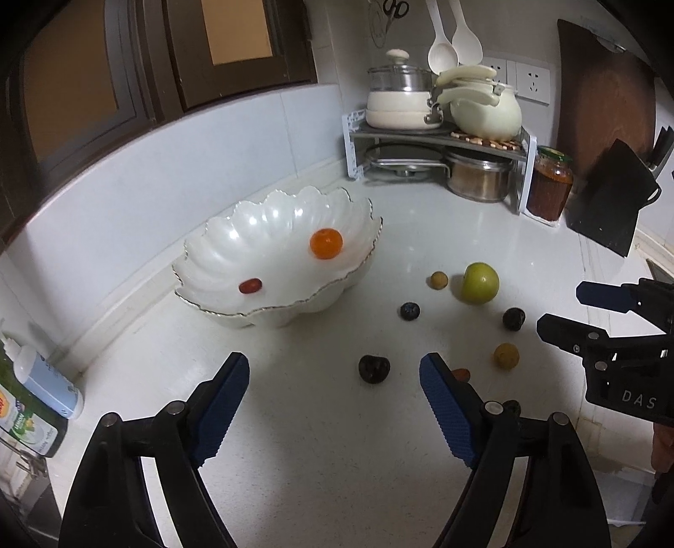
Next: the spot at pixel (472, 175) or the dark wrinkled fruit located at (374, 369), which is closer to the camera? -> dark wrinkled fruit located at (374, 369)
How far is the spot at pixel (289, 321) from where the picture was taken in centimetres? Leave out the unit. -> 27.4
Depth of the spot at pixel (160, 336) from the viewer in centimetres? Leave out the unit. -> 30.8
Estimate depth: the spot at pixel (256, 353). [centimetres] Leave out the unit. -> 27.4
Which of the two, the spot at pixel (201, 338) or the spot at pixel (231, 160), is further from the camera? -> spot at pixel (231, 160)
